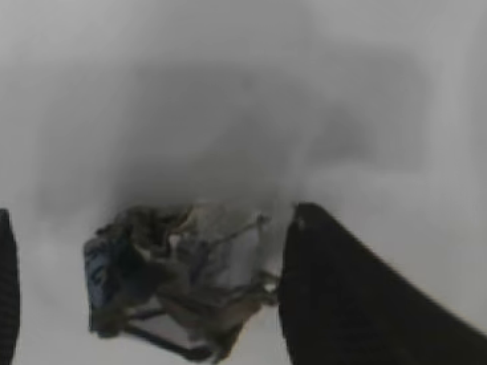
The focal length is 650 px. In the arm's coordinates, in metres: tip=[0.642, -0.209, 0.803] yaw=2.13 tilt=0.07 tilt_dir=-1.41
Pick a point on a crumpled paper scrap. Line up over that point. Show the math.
Crumpled paper scrap: pixel (177, 280)
Where the gripper would land: (145, 226)
Offset right in the image ~ 0.005 m
Offset up in the image ~ -0.005 m
Image right, in the arm's axes = (cos(yaw), sin(yaw)) = (cos(2.13), sin(2.13)) = (-0.531, 0.848)
Image up, in the arm's axes = (-sin(yaw), cos(yaw)) = (-0.848, -0.531)
Move = offset right * image right + offset up * image up = 0.005 * (-0.531, 0.848) + (-0.005) * (-0.848, -0.531) = (0.002, 0.007) m
New position = tip + move = (0.642, -0.209) + (0.002, 0.007) = (0.644, -0.202) m
Length of the move = sqrt(0.002**2 + 0.007**2) = 0.007 m
Lined up to begin with (within 0.02 m)? 0.007 < 0.02, so yes
